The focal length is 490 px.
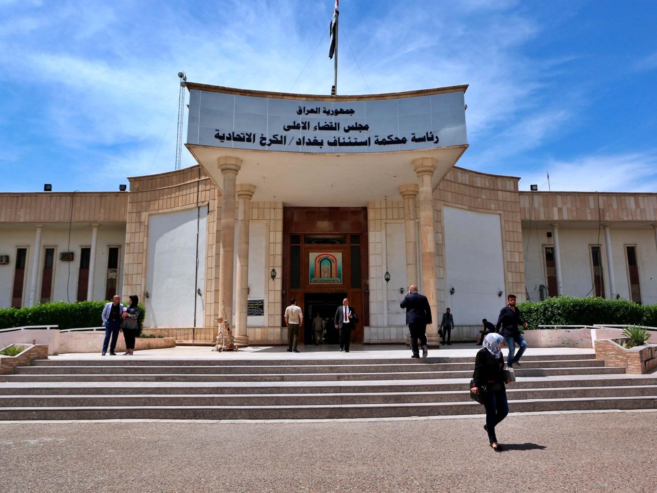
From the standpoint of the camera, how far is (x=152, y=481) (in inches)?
186

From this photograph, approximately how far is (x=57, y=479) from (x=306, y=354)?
7945mm

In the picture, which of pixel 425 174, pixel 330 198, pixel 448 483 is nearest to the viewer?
pixel 448 483

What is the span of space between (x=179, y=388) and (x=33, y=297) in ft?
63.1

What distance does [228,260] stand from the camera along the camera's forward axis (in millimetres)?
14156

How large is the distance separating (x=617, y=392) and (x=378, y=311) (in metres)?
9.98

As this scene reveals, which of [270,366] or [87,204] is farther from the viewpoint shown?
[87,204]

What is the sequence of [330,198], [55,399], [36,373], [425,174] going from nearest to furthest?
[55,399]
[36,373]
[425,174]
[330,198]

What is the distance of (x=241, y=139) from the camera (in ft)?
45.9

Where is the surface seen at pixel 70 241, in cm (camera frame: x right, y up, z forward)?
(-1286, 25, 2467)

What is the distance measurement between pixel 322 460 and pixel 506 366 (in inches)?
231

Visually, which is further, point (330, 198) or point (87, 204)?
point (87, 204)

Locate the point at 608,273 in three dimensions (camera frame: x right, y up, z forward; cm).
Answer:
(1393, -132, 2458)

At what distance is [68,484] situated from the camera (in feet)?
15.2

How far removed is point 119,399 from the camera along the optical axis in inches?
324

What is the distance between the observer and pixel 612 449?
18.7ft

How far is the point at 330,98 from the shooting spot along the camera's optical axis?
47.2 feet

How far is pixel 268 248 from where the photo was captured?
18.5 m

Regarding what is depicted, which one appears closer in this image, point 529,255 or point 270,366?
point 270,366

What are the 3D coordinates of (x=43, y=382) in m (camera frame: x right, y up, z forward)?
(-5.44, -2.61, 9.46)

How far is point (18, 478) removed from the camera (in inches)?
190

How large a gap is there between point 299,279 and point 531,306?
27.0 ft

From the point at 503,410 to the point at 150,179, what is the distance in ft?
62.6
